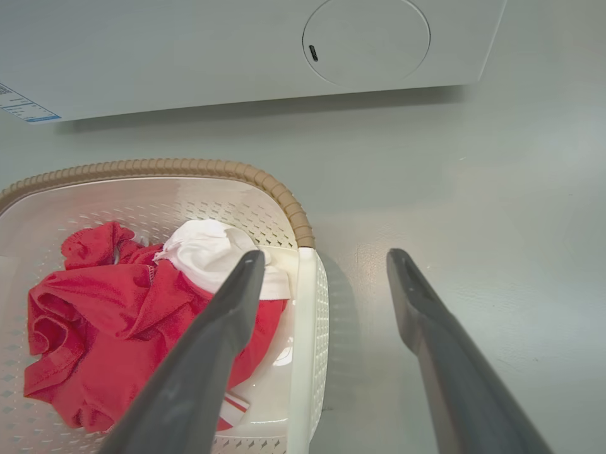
- In terms of distance to the camera, which is greater: pixel [297, 372] or pixel [172, 300]?
1: pixel [297, 372]
2: pixel [172, 300]
- 2
- Work out how far pixel [432, 204] is from pixel [546, 391].
1: 20 centimeters
2: 5 centimeters
3: 3 centimeters
4: 10 centimeters
- 1
- From where the camera stands, is pixel [555, 81] or pixel [546, 391] closer?
1: pixel [546, 391]
2: pixel [555, 81]
- 1
- Going by depth from the camera, is pixel [395, 109] the nearer one relative to pixel [562, 437]?
1: No
2: Yes
- 1
- Depth estimate for pixel [432, 204], please.
1: 18 centimeters
2: 33 centimeters
- 2
